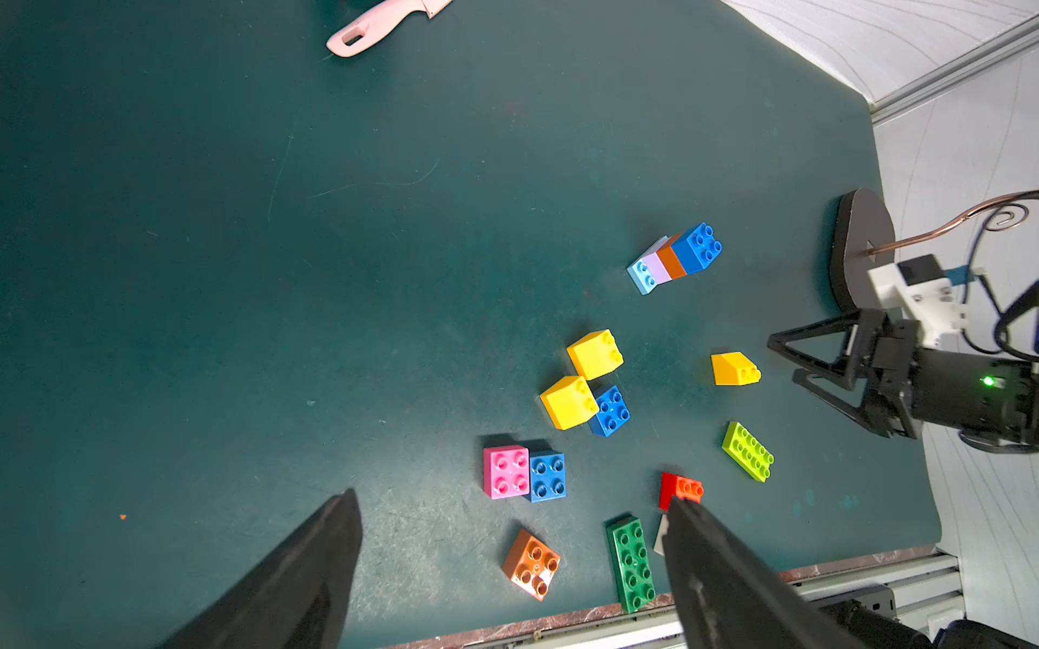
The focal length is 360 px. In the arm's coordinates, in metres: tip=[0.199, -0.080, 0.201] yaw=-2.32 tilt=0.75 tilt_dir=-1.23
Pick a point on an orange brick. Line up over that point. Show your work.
Orange brick: pixel (532, 564)
Spot straight below the gripper: (412, 438)
Gap right in the picture ~ 0.089 m
Gap up in the picture ~ -0.089 m
Picture right, in the arm's axes = (cos(yaw), sin(yaw)) = (cos(-2.32), sin(-2.32)) = (-0.681, -0.732)
Picture up, in the arm's axes = (-sin(yaw), cos(yaw)) = (0.732, -0.681)
Move = gap right * picture right + gap up * picture up = 0.089 * (-0.681, -0.732) + (-0.089) * (0.732, -0.681) = (-0.126, -0.005) m
Target = tip + move = (0.199, -0.080) + (-0.126, -0.005) = (0.073, -0.085) m
Distance to move = sqrt((-0.126)**2 + (-0.005)**2) = 0.126 m
Lined up already (within 0.02 m)? 0.126 >= 0.02, so no
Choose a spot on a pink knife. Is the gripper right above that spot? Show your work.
Pink knife: pixel (344, 37)
Spot straight below the gripper: (412, 438)
Gap right in the picture ~ -0.065 m
Gap up in the picture ~ 0.285 m
Picture right, in the arm's axes = (cos(yaw), sin(yaw)) = (cos(-2.32), sin(-2.32)) = (-0.681, -0.732)
Picture up, in the arm's axes = (-sin(yaw), cos(yaw)) = (0.732, -0.681)
Move = gap right * picture right + gap up * picture up = -0.065 * (-0.681, -0.732) + 0.285 * (0.732, -0.681) = (0.253, -0.147) m
Target = tip + move = (0.199, -0.080) + (0.253, -0.147) = (0.452, -0.227) m
Distance to move = sqrt(0.253**2 + (-0.147)**2) = 0.293 m
Lined up (within 0.02 m)? 0.293 >= 0.02, so no
